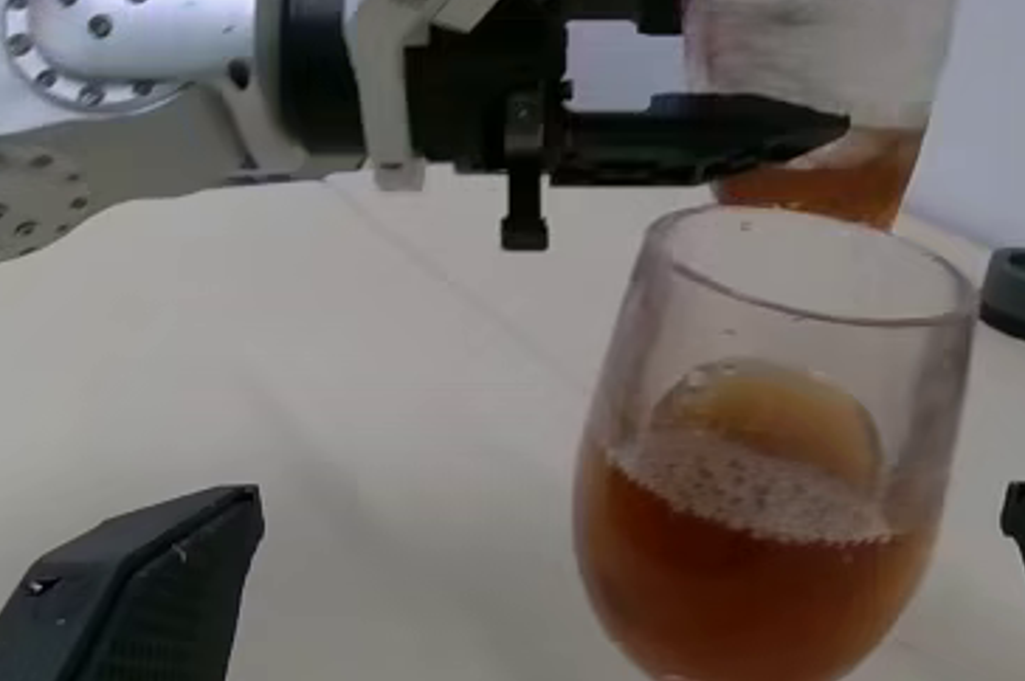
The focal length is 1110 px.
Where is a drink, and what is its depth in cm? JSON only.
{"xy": [747, 569], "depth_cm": 18.4}
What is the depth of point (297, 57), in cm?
25.5
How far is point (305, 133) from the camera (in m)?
0.266
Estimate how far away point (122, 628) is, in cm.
7.2
